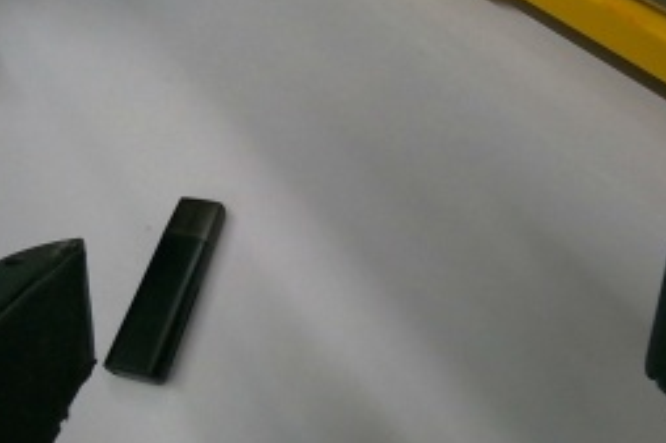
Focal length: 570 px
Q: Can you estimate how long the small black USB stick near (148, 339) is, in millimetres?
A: 59
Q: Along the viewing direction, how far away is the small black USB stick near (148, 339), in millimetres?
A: 162
